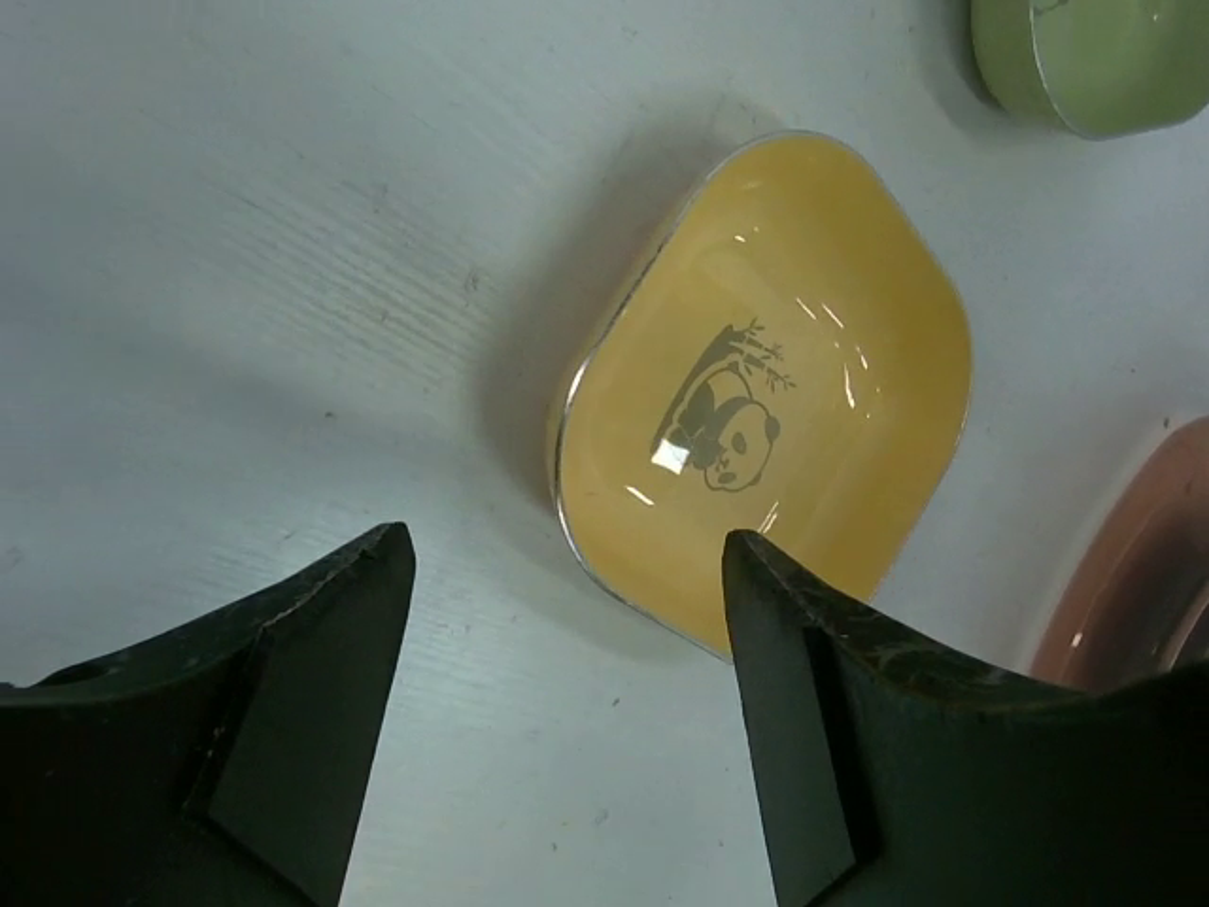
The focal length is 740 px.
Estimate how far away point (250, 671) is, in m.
0.082
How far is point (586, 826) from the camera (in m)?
0.261
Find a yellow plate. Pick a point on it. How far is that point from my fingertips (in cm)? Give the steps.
Where the fingertips would meet: at (563, 544), depth ≈ 14.9 cm
Yellow plate: at (769, 382), depth ≈ 25.6 cm
Forward = object depth - fingertip depth = 25.6 - 14.9 = 10.7 cm
Right of the fingertips ≈ 6.7 cm
Down from the fingertips ≈ -4.4 cm
Total distance = √(forward² + right² + down²) = √(10.7² + 6.7² + (-4.4)²) = 13.4 cm
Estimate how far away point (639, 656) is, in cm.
25.7
